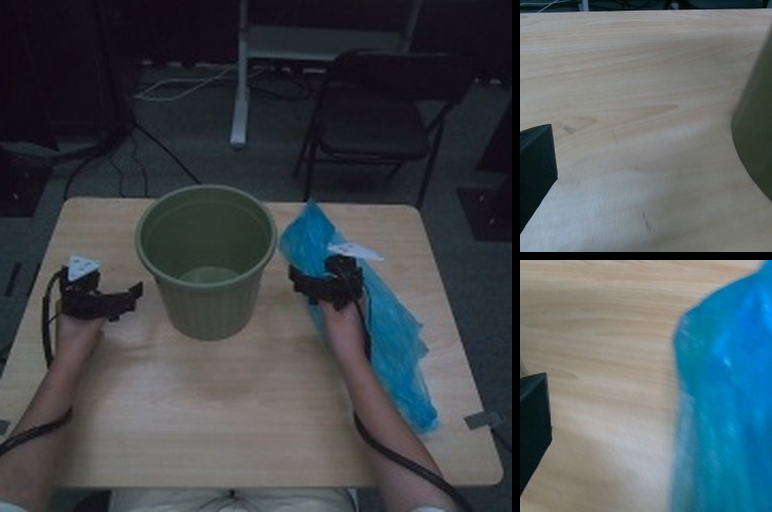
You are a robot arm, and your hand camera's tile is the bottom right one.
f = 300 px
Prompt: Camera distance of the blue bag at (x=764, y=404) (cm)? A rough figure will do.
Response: Roughly 15cm from the viewpoint.

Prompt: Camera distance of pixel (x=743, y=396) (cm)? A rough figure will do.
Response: Roughly 15cm from the viewpoint.

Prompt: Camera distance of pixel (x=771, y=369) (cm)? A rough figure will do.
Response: Roughly 16cm from the viewpoint.

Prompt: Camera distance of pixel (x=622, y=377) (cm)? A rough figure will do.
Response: Roughly 22cm from the viewpoint.

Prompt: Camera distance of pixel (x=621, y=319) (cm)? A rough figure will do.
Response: Roughly 26cm from the viewpoint.

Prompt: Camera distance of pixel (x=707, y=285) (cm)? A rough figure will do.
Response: Roughly 27cm from the viewpoint.

